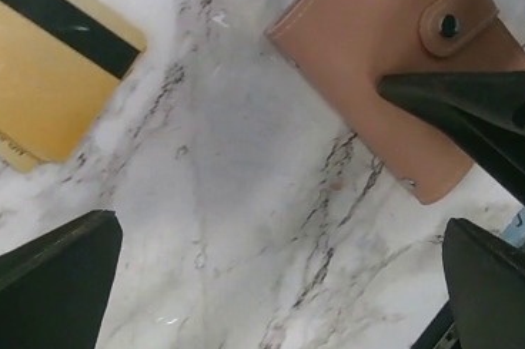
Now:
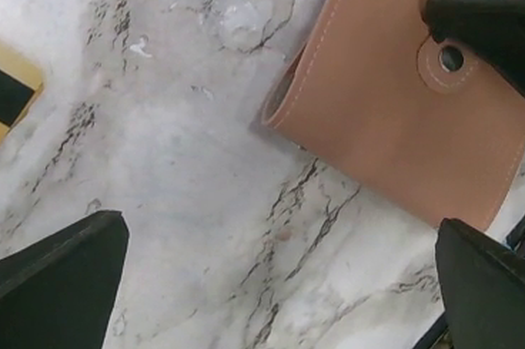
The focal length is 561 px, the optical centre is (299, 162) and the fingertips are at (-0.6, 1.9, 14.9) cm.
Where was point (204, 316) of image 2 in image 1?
[271, 255]
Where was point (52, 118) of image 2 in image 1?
[150, 76]
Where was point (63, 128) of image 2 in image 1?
[159, 85]
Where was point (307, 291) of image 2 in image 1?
[357, 237]
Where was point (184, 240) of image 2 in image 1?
[255, 185]
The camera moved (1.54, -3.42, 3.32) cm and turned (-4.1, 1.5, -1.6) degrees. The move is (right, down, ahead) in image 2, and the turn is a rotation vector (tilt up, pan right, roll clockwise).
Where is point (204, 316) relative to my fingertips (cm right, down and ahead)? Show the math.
Same point in image 1: (271, 255)
Lens distortion: small
Without the rotation = (271, 255) rotated by (4.1, -1.5, 1.6) degrees = (255, 213)
Parallax in y = 213 − 316 = -103 px
Pixels from centre = 213 − 162 = 51 px
Depth = (focal length × move down − pixels from centre × move ahead) ÷ parallax = (561 × (-3.42) − 51 × 3.32) ÷ (-103) = (-1918.62 − 169.32) ÷ (-103) = -2087.94 ÷ (-103) = 20.3 cm
Right of the camera = (x − centre x) × depth ÷ focal length = (204 − 299) × 20.3 ÷ 561 = -3.4 cm
Down from the camera = (y − centre y) × depth ÷ focal length = (316 − 162) × 20.3 ÷ 561 = 5.6 cm
Offset = (right, down, depth) − fingertips = (-3.4, 5.6, 20.3) − (-0.6, 1.9, 14.9) = (-2.8, 3.7, 5.4) cm
Would the fingertips close on that exact spot? no
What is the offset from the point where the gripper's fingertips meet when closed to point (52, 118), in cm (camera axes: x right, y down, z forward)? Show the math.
Same point in image 1: (150, 76)
Lens distortion: small
Without the rotation = (150, 76) rotated by (4.1, -1.5, 1.6) degrees = (135, 29)
Parallax in y = 29 − 118 = -89 px
Pixels from centre = 29 − 162 = -133 px
Depth = (focal length × move down − pixels from centre × move ahead) ÷ parallax = (561 × (-3.42) − (-133) × 3.32) ÷ (-89) = (-1918.62 − (-441.56)) ÷ (-89) = -1477.06 ÷ (-89) = 16.6 cm
Right of the camera = (x − centre x) × depth ÷ focal length = (52 − 299) × 16.6 ÷ 561 = -7.3 cm
Down from the camera = (y − centre y) × depth ÷ focal length = (118 − 162) × 16.6 ÷ 561 = -1.3 cm
Offset = (right, down, depth) − fingertips = (-7.3, -1.3, 16.6) − (-0.6, 1.9, 14.9) = (-6.7, -3.2, 1.7) cm
Would the fingertips close on that exact spot? no
